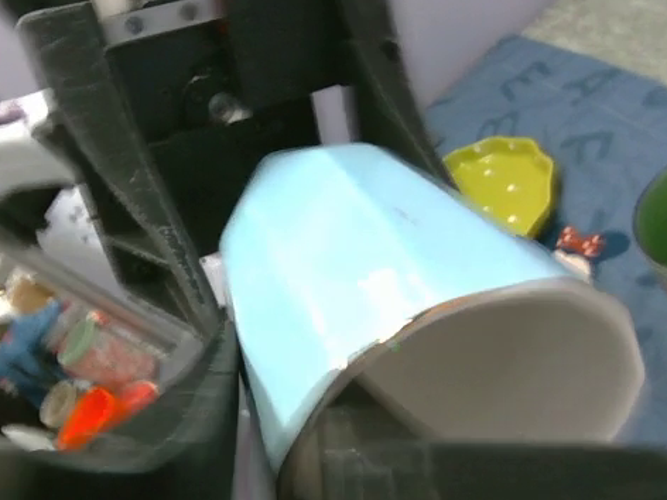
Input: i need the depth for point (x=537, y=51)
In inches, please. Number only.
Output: 28.4
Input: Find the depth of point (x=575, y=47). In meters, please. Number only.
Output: 0.679
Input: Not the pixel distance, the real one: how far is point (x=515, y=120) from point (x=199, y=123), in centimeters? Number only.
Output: 52.9
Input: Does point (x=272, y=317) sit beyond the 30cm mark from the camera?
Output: no
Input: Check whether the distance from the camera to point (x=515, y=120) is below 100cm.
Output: yes
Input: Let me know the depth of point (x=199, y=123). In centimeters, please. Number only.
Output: 21.2
